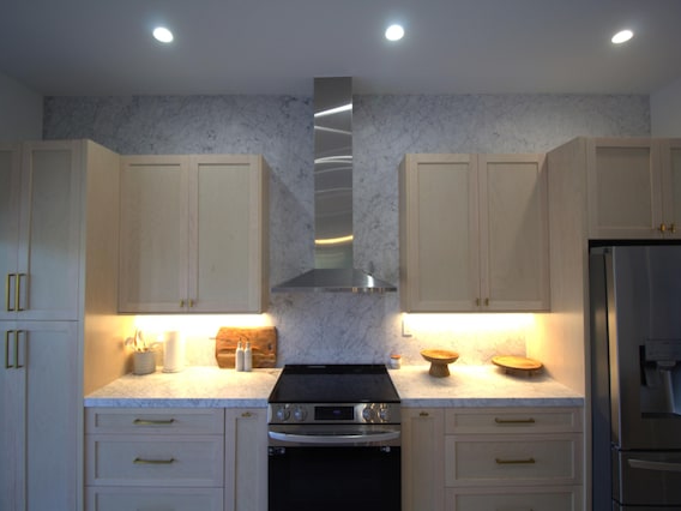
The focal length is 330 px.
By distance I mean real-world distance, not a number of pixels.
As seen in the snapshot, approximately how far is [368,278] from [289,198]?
2.92ft

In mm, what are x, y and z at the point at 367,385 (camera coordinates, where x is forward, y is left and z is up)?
(2019, -164, -787)

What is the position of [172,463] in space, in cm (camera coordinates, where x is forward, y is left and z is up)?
(179, 90, -111)

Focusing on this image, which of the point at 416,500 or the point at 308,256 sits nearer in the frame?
the point at 416,500

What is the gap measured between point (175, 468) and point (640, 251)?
2679mm

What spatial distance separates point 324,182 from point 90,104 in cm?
186

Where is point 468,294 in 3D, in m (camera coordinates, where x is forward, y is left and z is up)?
(2.10, -0.81, -0.25)

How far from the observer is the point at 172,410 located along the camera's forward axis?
181 centimetres

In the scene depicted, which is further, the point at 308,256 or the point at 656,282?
the point at 308,256

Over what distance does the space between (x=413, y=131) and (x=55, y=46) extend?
2244 millimetres

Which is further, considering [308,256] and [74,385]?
[308,256]

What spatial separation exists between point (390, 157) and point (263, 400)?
5.93ft

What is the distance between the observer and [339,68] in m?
2.14

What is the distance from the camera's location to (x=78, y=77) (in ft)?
7.33

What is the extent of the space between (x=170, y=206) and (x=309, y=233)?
0.92 m

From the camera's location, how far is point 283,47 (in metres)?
1.93

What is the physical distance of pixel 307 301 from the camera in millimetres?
2430

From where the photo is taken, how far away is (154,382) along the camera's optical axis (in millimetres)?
2076

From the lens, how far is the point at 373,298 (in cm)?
243

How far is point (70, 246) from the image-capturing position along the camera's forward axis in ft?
6.10

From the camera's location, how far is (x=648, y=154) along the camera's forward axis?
1.84 m
